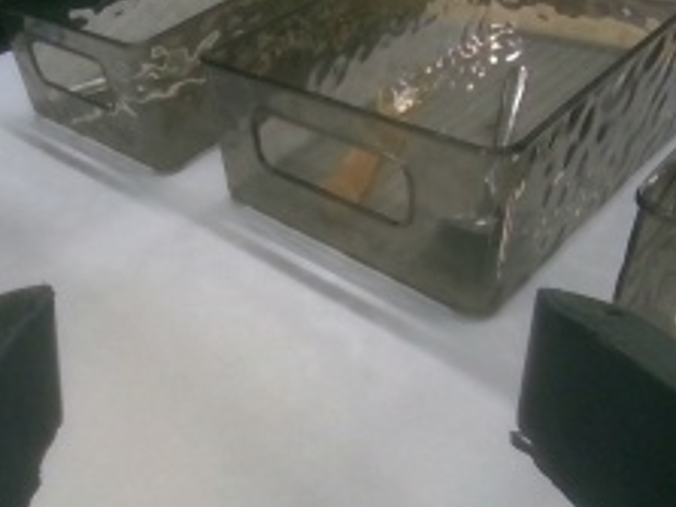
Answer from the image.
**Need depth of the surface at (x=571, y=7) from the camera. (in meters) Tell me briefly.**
In camera coordinates, the surface at (x=571, y=7) has a depth of 0.450 m.

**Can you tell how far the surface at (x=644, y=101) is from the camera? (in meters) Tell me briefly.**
From where the picture was taken, the surface at (x=644, y=101) is about 0.301 m away.

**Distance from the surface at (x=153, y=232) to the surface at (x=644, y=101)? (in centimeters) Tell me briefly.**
The 3D distance between the surface at (x=644, y=101) and the surface at (x=153, y=232) comes to 22.5 cm.

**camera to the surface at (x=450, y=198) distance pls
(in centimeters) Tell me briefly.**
The surface at (x=450, y=198) appears at a camera distance of 23.9 cm.

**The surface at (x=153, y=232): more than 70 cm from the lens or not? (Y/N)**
N

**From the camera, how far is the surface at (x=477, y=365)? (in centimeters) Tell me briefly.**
The surface at (x=477, y=365) lies at roughly 25.1 cm from the camera.

